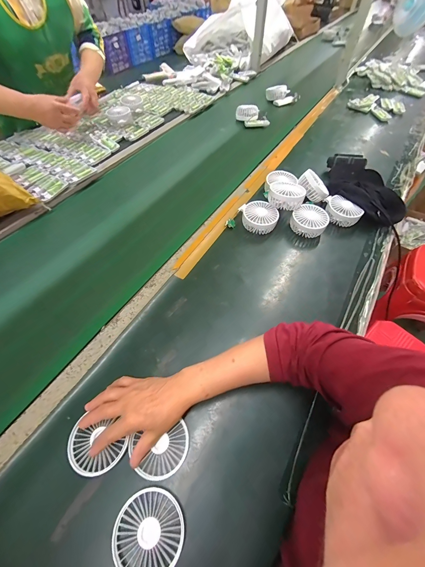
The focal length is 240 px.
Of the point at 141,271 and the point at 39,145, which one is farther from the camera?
the point at 39,145

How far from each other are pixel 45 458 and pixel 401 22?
208.1 cm

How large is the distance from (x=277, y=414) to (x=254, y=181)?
612 mm

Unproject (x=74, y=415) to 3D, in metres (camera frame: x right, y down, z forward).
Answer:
(-0.221, 0.211, 0.384)

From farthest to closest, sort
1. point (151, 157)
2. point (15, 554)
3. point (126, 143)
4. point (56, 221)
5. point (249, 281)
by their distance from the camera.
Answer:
point (126, 143) > point (151, 157) > point (56, 221) > point (249, 281) > point (15, 554)

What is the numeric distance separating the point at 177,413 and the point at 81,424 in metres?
0.154

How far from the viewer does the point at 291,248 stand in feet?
1.952

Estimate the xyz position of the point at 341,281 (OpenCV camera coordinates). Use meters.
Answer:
(0.285, -0.005, 0.531)

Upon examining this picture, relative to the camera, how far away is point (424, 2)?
104.0 cm

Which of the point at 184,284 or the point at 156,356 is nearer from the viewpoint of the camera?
the point at 156,356

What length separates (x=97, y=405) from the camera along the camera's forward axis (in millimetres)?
368

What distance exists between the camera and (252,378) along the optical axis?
0.367 m

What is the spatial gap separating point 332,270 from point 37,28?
1063 millimetres

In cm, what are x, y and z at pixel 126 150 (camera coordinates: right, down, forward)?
(-28.9, -45.0, 81.0)

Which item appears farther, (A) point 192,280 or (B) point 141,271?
(B) point 141,271

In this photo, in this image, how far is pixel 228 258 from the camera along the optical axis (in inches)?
21.91

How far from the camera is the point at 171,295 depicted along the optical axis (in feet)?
1.676

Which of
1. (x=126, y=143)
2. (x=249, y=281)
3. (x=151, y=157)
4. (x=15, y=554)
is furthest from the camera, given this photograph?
(x=126, y=143)

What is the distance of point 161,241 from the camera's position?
732mm

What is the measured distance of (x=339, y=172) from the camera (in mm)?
720

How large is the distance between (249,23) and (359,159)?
94.7 cm

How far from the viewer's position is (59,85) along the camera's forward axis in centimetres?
82.3

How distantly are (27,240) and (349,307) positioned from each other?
2.575 feet
